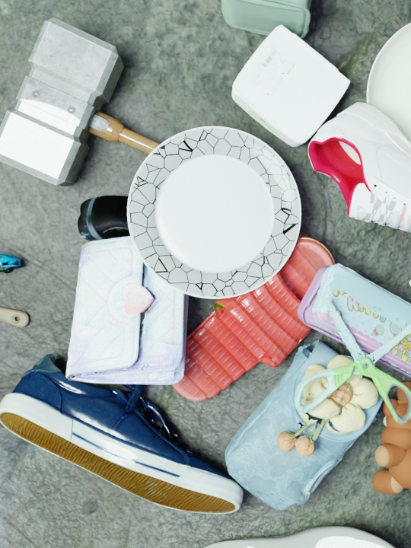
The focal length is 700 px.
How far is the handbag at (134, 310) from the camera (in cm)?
77.4
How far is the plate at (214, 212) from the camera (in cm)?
77.1
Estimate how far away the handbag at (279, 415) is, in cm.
78.9
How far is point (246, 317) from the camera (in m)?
0.771
